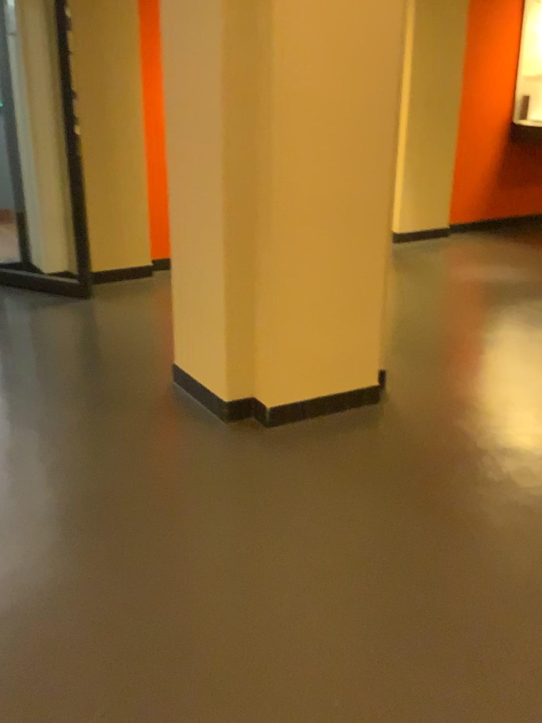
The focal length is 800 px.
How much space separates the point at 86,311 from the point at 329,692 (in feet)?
11.2

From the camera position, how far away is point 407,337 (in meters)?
4.42

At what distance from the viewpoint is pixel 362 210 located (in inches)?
126

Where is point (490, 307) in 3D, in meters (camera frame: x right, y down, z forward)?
(1.36, -0.33, 5.02)

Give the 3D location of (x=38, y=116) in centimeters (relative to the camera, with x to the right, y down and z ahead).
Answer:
(-139, -146, 477)

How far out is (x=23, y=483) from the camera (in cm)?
283

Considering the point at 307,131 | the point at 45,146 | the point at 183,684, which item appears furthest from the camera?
the point at 45,146

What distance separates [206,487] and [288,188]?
115 cm

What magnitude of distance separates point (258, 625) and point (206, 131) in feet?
6.06

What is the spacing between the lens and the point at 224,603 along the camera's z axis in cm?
221

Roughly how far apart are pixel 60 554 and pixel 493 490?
1492 mm

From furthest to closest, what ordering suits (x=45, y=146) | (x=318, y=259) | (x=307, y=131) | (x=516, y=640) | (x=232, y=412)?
(x=45, y=146), (x=232, y=412), (x=318, y=259), (x=307, y=131), (x=516, y=640)

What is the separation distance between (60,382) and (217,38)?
1.72 meters

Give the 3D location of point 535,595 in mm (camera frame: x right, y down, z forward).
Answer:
(747, 662, 2272)

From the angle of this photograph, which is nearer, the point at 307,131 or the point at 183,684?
the point at 183,684

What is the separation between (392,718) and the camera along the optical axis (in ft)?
5.97

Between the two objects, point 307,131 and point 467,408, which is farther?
point 467,408

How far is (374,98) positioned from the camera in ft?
10.1

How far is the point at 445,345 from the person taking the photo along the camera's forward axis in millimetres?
4308

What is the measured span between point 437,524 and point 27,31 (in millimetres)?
3771

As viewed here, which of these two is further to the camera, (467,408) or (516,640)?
(467,408)

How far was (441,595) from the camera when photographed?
226 cm

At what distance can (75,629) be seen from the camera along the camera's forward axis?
2.09 metres
